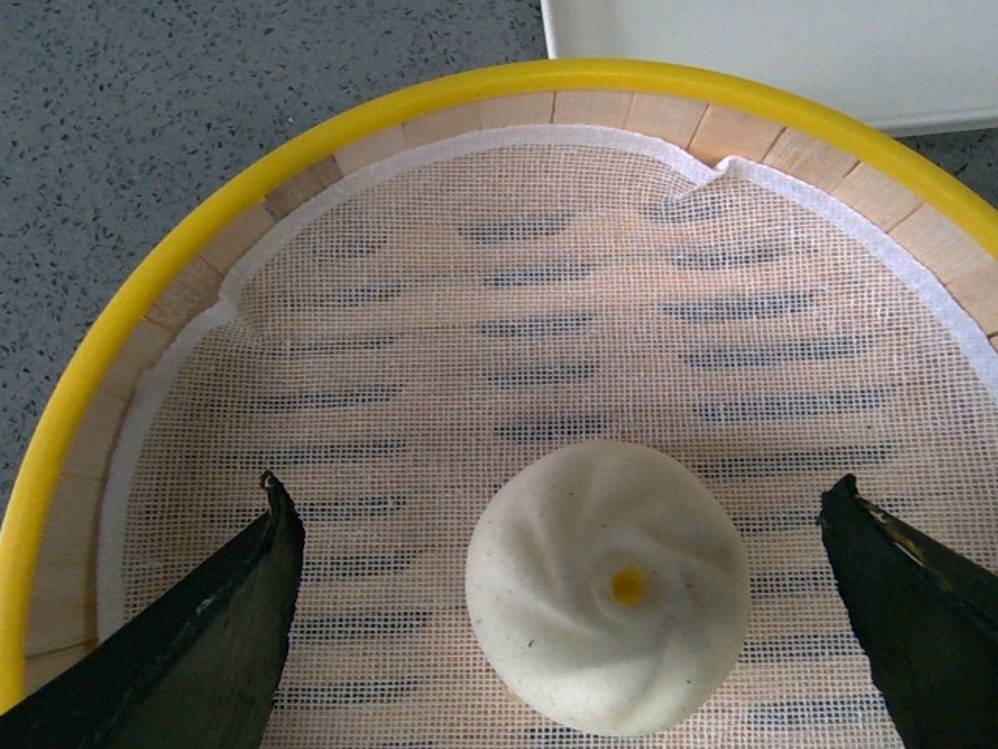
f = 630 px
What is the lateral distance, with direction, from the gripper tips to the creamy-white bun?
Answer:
right 1.0 centimetres
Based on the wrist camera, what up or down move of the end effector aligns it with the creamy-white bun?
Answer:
down 1.4 centimetres
